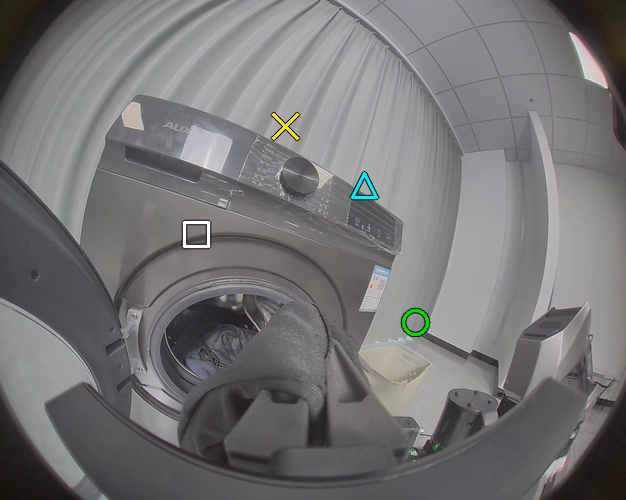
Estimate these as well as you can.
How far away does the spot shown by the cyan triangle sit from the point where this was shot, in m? 0.995
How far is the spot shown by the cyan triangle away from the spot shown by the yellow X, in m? 0.572
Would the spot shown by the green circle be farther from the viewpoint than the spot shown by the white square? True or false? True.
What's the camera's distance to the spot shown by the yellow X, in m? 0.719
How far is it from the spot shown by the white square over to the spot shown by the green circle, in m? 2.230
